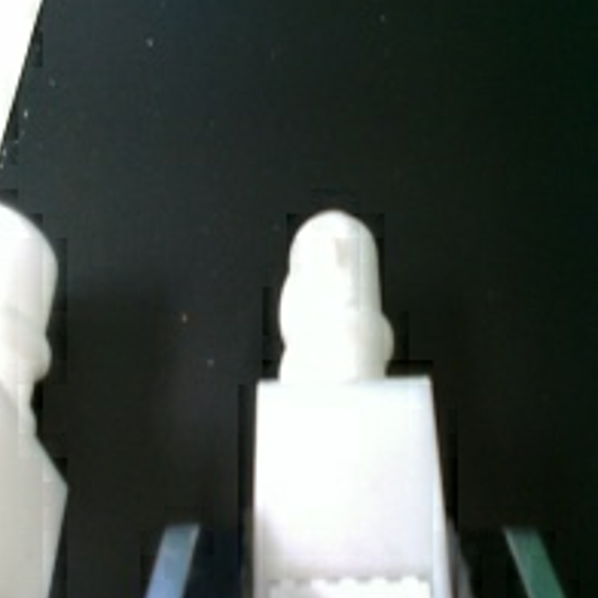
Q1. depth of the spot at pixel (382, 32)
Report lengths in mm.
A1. 157 millimetres

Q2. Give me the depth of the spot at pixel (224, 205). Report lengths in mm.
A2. 134 millimetres

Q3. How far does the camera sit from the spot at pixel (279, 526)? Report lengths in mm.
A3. 76 millimetres

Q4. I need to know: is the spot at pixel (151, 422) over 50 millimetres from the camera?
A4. yes

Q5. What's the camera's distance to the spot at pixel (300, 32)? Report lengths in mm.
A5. 157 millimetres

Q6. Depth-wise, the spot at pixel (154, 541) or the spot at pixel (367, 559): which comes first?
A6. the spot at pixel (367, 559)

